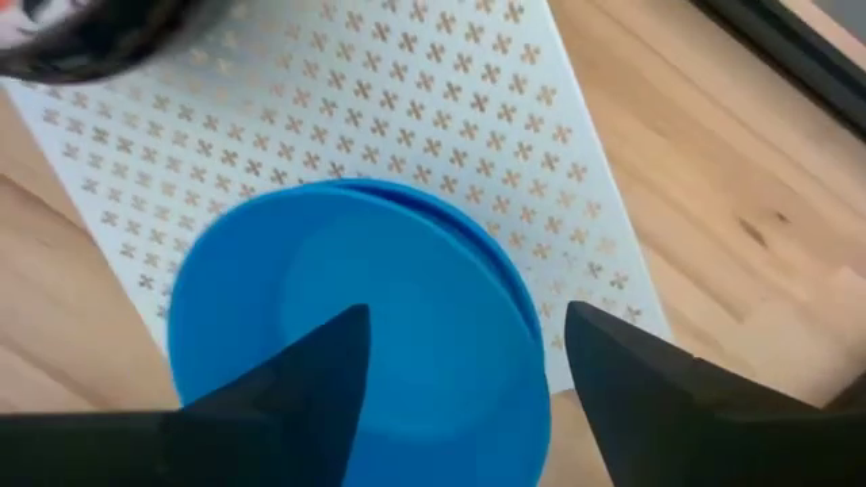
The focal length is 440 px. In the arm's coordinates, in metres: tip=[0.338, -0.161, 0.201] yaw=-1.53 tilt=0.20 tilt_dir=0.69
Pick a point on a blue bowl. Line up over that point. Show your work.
Blue bowl: at (320, 248)
Where the gripper would land: (475, 276)
Gap right in the picture: about -0.056 m
Gap up in the picture: about 0.008 m
Picture right, in the arm's axes = (cos(yaw), sin(yaw)) = (cos(-1.53), sin(-1.53)) = (0.041, -0.999)
Picture up, in the arm's axes = (-sin(yaw), cos(yaw)) = (0.999, 0.041)
Move = gap right * picture right + gap up * picture up = -0.056 * (0.041, -0.999) + 0.008 * (0.999, 0.041) = (0.006, 0.056) m
New position = tip + move = (0.338, -0.161) + (0.006, 0.056) = (0.344, -0.105) m
Length of the move = sqrt(0.006^2 + 0.056^2) = 0.056 m
Lined up already (within 0.02 m)? 0.056 >= 0.02, so no
